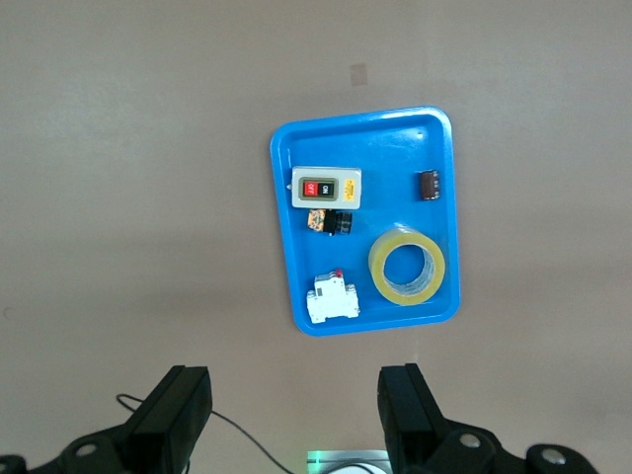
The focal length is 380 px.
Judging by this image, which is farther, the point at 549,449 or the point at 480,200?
the point at 480,200

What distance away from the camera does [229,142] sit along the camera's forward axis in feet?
1.89

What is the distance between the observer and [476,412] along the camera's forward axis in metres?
0.68

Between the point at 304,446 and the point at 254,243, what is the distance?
1.264ft

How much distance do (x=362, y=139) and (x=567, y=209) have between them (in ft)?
1.12

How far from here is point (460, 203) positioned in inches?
23.55

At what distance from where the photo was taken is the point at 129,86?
0.56 metres

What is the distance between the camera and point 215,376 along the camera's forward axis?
65.8 cm

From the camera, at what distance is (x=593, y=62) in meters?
0.55

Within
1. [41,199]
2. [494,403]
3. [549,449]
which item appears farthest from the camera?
[494,403]

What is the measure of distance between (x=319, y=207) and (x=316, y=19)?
0.27 m

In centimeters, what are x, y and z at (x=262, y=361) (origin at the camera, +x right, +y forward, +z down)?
(-9.7, 65.3, 20.6)

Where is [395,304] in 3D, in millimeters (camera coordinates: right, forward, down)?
(125, 628, 104)

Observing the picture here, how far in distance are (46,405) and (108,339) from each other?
17.7 cm

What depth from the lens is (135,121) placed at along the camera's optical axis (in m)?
0.57

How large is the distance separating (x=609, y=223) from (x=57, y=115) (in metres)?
0.87

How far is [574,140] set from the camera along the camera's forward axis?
0.58 m

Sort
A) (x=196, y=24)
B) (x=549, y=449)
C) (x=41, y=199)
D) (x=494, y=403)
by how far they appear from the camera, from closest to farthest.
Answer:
(x=549, y=449) → (x=196, y=24) → (x=41, y=199) → (x=494, y=403)

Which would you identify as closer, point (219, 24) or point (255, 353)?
point (219, 24)

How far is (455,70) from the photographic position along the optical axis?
556 millimetres

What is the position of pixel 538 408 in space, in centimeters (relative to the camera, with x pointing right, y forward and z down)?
(39.0, 67.4, 29.7)

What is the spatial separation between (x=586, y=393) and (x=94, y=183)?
2.941 ft

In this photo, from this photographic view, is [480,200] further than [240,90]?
Yes
